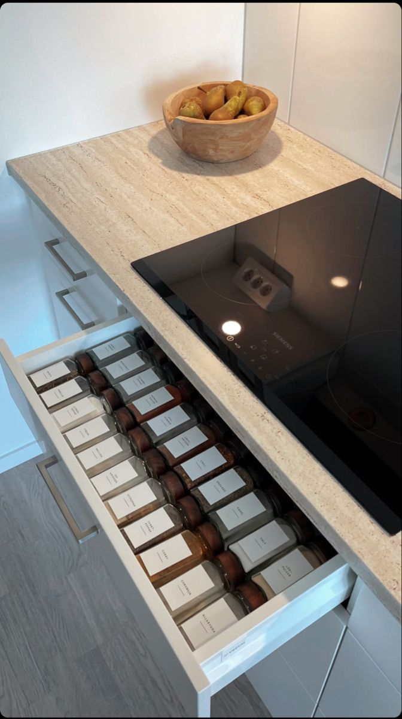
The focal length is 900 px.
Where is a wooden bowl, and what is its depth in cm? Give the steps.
Position in the image: (218, 132)
Edges: (166, 126), (271, 126)
Size in the image = 271 - 166 = 105 px
True size ≈ 26.0 cm
Distance from the camera = focal length · true size / size in the image = 900 · 26.0 / 105 = 222.9 cm
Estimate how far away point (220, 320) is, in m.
1.894
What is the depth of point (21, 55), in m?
2.252
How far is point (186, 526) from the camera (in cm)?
181.5
